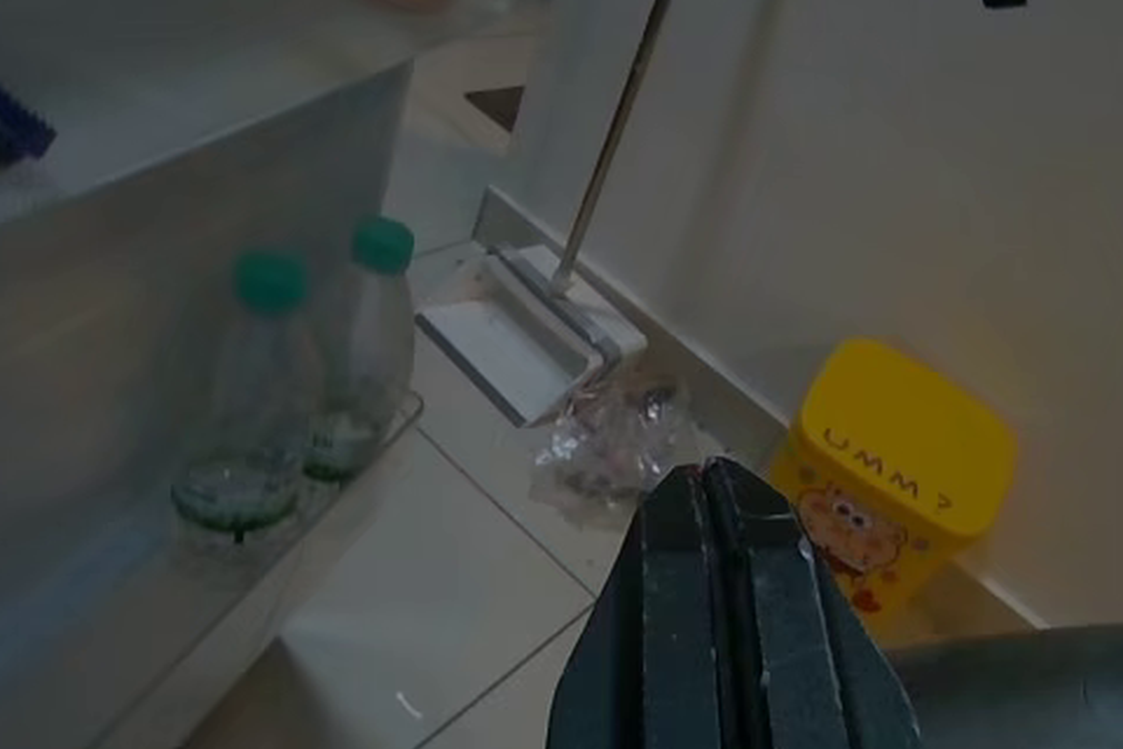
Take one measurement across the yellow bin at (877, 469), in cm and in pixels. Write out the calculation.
True size ≈ 19.8 cm
Endpoints: (803, 400), (962, 548)
Apparent size = √((962 - 803)² + (548 - 400)²) = 217 px
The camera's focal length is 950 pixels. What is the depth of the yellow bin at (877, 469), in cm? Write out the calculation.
Distance = focal length × true size / apparent size = 950 × 19.8 / 217 = 86.7 cm
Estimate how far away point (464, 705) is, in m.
0.842
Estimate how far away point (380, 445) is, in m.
0.466
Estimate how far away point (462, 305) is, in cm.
105.2
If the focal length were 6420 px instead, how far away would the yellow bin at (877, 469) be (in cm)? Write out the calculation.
Distance = focal length × true size / apparent size = 6420 × 19.8 / 217 = 585.8 cm
